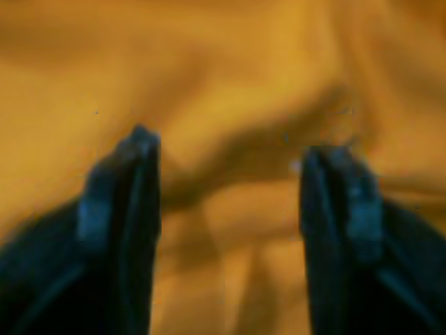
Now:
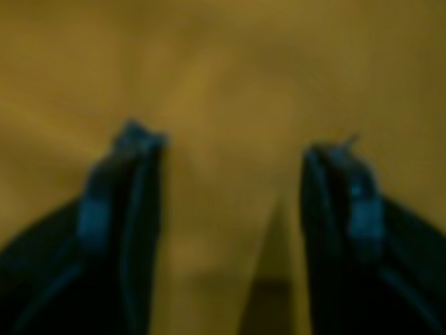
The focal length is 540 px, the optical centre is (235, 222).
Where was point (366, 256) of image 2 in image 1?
on the gripper
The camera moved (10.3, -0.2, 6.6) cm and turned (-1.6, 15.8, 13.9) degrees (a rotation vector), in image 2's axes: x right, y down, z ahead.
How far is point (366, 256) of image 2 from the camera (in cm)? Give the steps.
Same point in image 1: it moves with the camera, so can't triangulate
Depth by eye ≈ 7.8 cm
